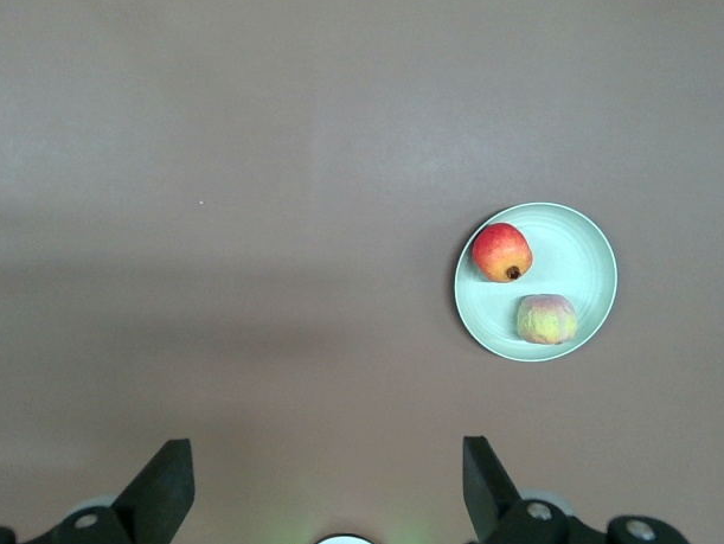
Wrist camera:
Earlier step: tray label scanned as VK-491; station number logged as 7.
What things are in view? A plate, two fruit-like items, gripper fingers, a plain surface
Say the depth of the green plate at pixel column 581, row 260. 64.7 centimeters.
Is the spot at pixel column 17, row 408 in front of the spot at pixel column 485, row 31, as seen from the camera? Nope.
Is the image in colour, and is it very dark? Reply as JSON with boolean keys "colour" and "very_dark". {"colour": true, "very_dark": false}
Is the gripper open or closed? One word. Open
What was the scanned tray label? VK-491
